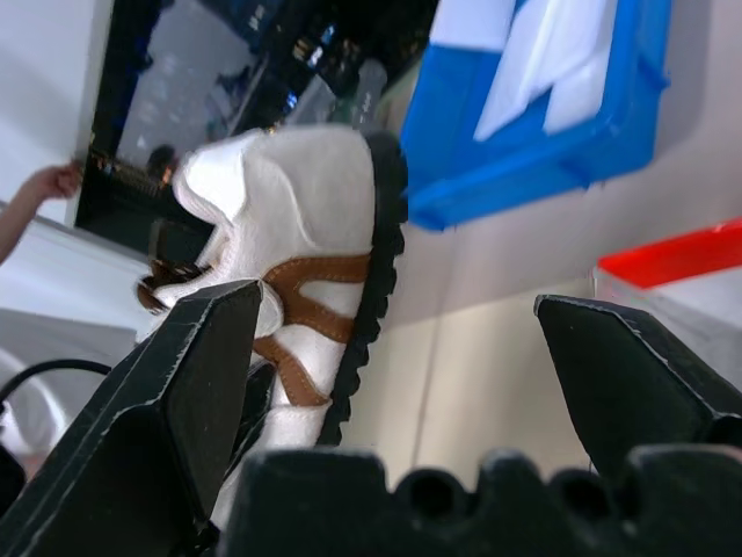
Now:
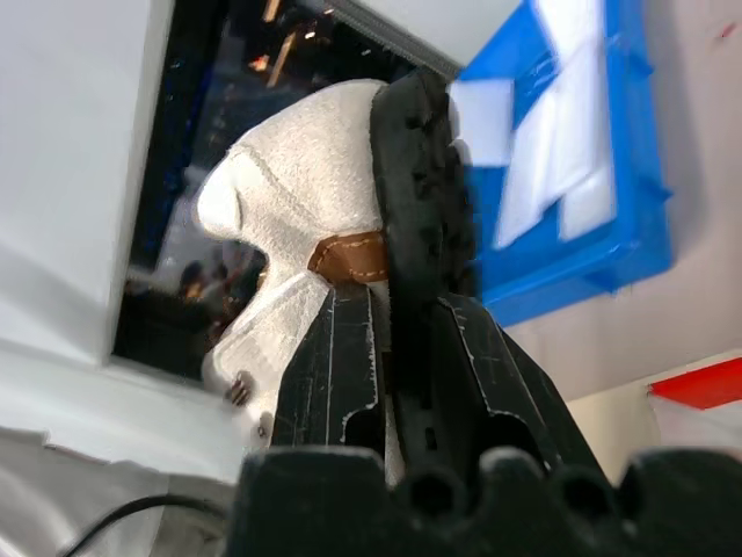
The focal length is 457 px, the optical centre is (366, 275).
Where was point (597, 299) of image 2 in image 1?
[569, 194]
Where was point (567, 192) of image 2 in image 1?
[560, 80]
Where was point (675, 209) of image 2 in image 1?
[668, 102]
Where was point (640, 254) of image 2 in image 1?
[621, 145]
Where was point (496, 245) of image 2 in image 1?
[478, 135]
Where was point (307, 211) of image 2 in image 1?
moved
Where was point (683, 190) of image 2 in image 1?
[682, 84]
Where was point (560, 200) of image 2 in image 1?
[551, 89]
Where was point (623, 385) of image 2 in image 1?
[577, 280]
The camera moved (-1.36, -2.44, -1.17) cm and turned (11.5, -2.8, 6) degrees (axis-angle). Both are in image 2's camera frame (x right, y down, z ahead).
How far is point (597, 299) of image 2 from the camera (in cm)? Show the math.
In image 1: (569, 194)
Lens distortion: small
With the camera's turn undone = (569, 194) rotated by (-11.5, 2.8, -6) degrees = (587, 264)
Parallax in y = 264 - 299 = -35 px
Pixels from centre = 264 - 275 = -11 px
Depth = (focal length * move down - pixels from centre * move ahead) / parallax = (457 * (-2.44) - (-11) * (-1.17)) / (-35) = (-1115.08 - 12.87) / (-35) = -1127.95 / (-35) = 32.2 cm
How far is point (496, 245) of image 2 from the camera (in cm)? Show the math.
In image 1: (478, 135)
Lens distortion: small
With the camera's turn undone = (478, 135) rotated by (-11.5, 2.8, -6) degrees = (487, 218)
Parallax in y = 218 - 245 = -27 px
Pixels from centre = 218 - 275 = -57 px
Depth = (focal length * move down - pixels from centre * move ahead) / parallax = (457 * (-2.44) - (-57) * (-1.17)) / (-27) = (-1115.08 - 66.69) / (-27) = -1181.77 / (-27) = 43.8 cm
